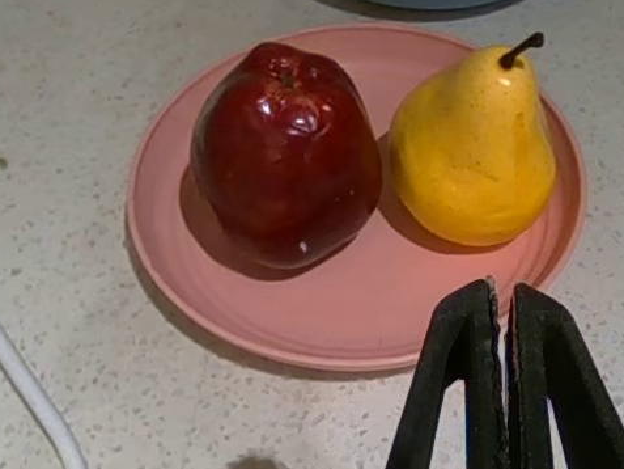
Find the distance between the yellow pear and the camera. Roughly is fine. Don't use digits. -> three hundred thirty-six millimetres
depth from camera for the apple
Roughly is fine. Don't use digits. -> three hundred seventeen millimetres
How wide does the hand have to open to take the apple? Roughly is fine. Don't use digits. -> seventy millimetres
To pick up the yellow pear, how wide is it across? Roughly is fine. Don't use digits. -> sixty-three millimetres
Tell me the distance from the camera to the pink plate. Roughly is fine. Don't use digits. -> three hundred fifty-eight millimetres
